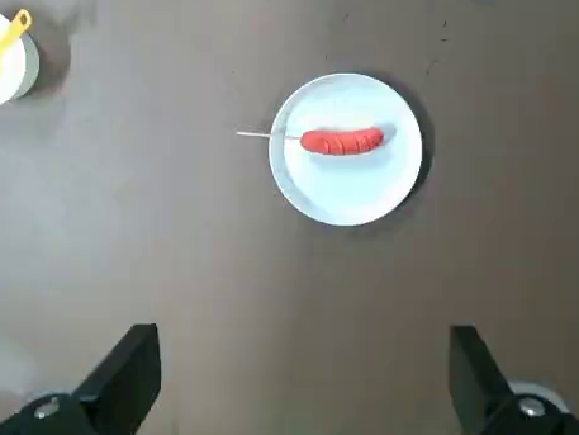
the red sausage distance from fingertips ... 42.8 cm.
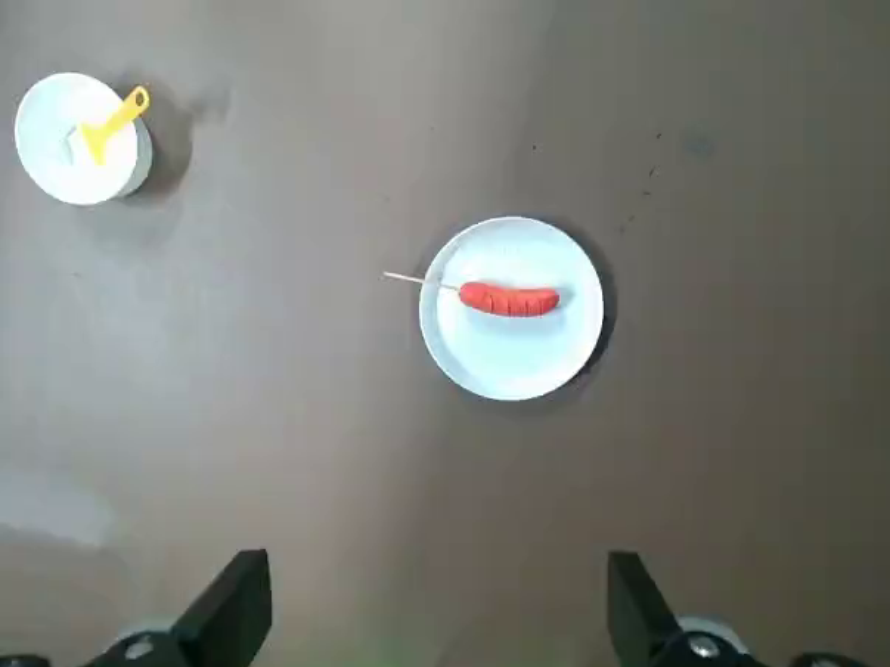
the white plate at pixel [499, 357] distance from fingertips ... 44.6 cm.
